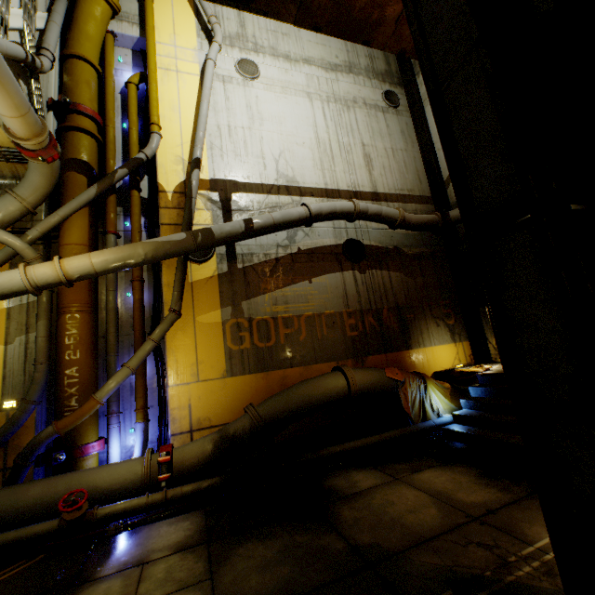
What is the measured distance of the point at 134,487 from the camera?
5121 mm

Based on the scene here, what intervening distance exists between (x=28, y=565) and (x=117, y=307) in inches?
179

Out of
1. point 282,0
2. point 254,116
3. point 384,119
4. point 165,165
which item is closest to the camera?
point 282,0

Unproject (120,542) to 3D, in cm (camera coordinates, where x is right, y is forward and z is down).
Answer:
(-248, 417, 343)

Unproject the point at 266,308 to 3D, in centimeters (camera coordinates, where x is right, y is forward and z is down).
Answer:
(-84, 802, 29)

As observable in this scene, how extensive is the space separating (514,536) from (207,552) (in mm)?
3478

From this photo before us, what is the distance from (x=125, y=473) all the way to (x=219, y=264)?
488 cm

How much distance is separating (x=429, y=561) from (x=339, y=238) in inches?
308

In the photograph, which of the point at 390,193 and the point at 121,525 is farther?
the point at 390,193

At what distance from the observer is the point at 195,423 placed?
22.3ft

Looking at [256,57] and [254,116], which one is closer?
[254,116]

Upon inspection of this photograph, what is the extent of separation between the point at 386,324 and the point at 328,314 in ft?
6.39

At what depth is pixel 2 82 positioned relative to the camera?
434 cm

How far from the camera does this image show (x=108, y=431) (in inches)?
248

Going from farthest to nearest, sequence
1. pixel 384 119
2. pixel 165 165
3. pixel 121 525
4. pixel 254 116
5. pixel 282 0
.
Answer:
1. pixel 384 119
2. pixel 254 116
3. pixel 165 165
4. pixel 282 0
5. pixel 121 525

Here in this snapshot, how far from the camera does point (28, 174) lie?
19.9 feet

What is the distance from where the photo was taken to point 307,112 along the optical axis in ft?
33.4

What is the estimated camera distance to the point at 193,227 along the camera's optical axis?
7.90 meters

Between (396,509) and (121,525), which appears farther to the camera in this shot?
(121,525)

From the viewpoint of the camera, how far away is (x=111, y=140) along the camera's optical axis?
25.5ft

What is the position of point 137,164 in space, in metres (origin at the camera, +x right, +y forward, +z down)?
(-4.01, 7.44, -3.34)

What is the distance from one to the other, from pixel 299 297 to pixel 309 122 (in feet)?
20.4

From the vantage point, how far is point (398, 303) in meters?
9.49
